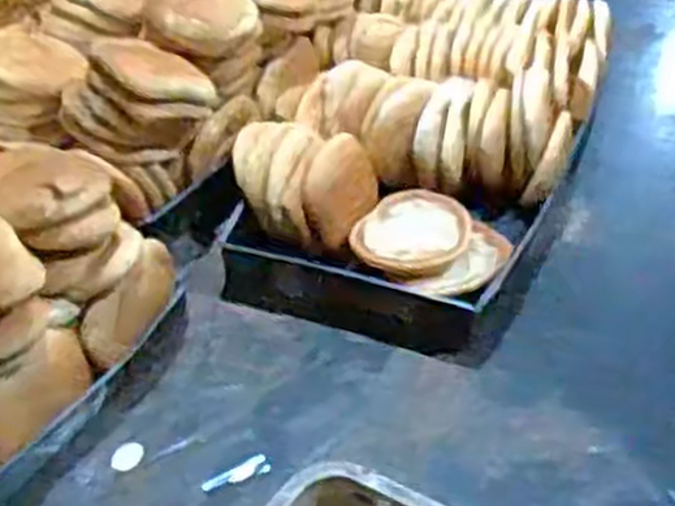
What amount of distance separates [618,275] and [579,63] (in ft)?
1.284

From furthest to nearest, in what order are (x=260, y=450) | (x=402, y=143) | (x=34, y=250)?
1. (x=402, y=143)
2. (x=260, y=450)
3. (x=34, y=250)

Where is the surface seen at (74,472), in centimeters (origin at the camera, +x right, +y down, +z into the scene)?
(-30.2, 25.3, 113.8)

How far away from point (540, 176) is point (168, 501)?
70.8 centimetres

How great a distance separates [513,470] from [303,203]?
18.96 inches

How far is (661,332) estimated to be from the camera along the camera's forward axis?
135.6 centimetres

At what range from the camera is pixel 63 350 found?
43.54 inches

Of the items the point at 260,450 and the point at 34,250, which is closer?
the point at 34,250

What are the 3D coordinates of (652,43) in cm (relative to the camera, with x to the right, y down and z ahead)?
(72.1, -47.6, 236.0)

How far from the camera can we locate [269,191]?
4.656 feet

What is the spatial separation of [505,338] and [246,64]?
55.2 centimetres

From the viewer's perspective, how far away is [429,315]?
1342mm

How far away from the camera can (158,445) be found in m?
1.178

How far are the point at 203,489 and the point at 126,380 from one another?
0.178 meters

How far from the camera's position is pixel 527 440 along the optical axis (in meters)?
1.203

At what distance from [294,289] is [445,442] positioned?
0.311 metres

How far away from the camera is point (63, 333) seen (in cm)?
110.4

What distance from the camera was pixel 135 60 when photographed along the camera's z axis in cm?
137.2

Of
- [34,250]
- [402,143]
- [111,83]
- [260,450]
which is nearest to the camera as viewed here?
[34,250]

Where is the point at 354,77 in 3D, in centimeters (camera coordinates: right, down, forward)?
(2.6, -26.7, 157.1)

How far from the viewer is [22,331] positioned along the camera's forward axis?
3.466 ft

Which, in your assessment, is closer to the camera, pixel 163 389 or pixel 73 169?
pixel 73 169
